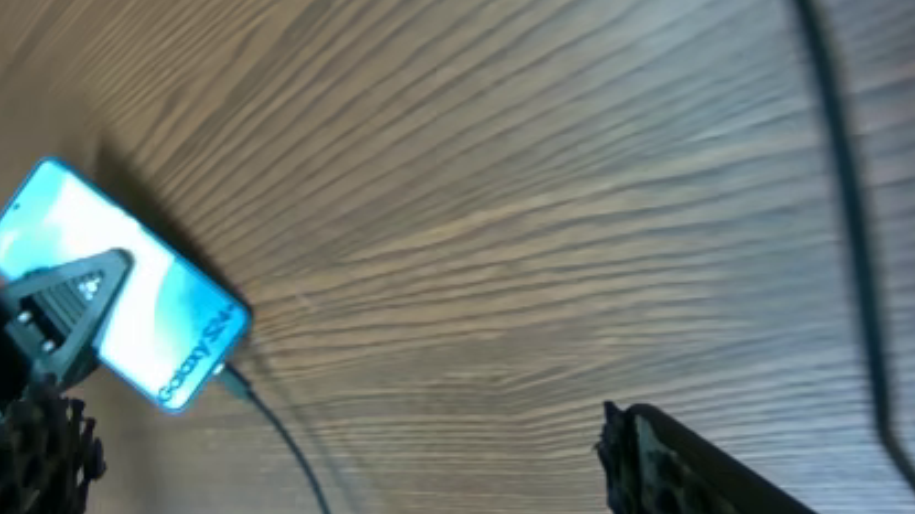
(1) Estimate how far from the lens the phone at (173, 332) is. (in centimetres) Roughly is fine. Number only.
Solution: 41
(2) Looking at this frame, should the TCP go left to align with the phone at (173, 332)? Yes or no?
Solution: yes
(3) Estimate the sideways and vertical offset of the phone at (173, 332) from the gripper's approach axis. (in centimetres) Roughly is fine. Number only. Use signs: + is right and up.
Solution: (-11, -18)
